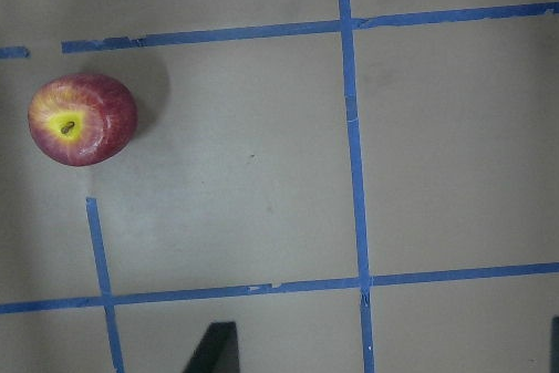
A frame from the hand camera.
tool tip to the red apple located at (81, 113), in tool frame Left by 0.221 metres, up by 0.056 metres, forward by 0.241 metres
